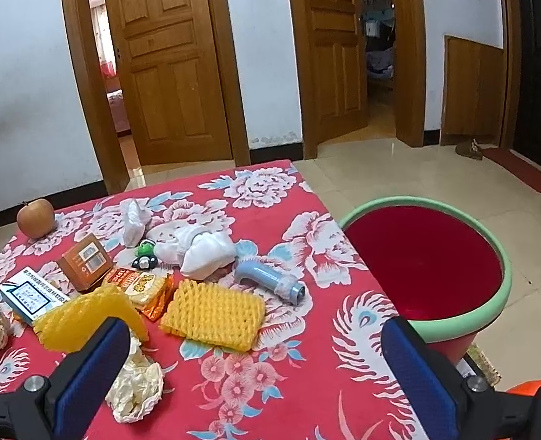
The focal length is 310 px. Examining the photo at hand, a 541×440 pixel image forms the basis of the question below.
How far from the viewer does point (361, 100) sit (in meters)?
2.461

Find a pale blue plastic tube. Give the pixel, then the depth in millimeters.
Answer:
(269, 280), 268 millimeters

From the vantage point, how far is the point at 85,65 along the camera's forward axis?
1.418 meters

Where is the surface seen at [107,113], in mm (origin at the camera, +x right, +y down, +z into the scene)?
(-1081, -725, 1749)

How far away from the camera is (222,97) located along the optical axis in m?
1.912

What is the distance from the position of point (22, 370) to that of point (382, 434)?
31.7cm

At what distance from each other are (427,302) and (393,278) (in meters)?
0.083

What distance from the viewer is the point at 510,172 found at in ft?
5.576

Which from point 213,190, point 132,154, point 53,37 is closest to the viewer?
point 213,190

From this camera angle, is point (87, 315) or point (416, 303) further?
point (416, 303)

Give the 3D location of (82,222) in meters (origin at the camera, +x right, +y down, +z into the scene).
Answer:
(-0.314, 0.001, 0.442)

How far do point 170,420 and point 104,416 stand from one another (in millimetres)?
55

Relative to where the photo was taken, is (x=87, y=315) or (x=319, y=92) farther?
(x=319, y=92)

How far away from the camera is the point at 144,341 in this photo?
233 mm

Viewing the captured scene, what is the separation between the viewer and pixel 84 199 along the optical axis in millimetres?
1860

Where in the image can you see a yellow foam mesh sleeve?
(214,315)

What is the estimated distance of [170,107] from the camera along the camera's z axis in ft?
6.583

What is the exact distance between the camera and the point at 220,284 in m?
0.294

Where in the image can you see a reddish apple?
(35,218)

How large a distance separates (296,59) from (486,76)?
1.633 meters
